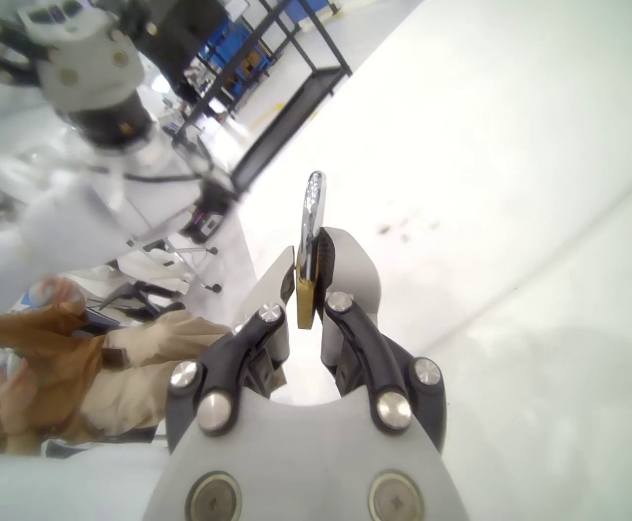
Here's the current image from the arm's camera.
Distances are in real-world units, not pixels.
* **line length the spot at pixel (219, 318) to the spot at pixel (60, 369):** 34.4 inches.
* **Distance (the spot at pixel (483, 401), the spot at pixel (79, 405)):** 34.1 inches.
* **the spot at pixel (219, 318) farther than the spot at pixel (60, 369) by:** 33.9 inches.
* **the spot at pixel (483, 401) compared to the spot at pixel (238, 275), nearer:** The spot at pixel (483, 401).
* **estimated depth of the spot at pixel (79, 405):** 21.3 inches.
